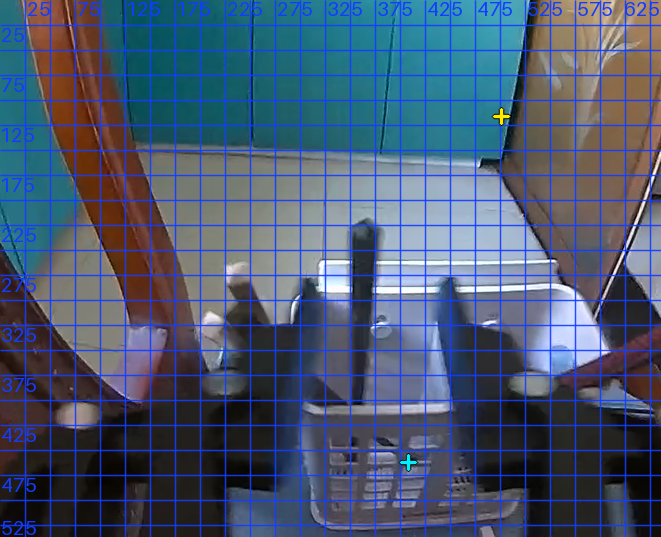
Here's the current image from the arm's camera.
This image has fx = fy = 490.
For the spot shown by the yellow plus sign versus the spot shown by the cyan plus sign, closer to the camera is the spot shown by the cyan plus sign.
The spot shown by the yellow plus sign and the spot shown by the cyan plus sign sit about 4.8 feet from each other.
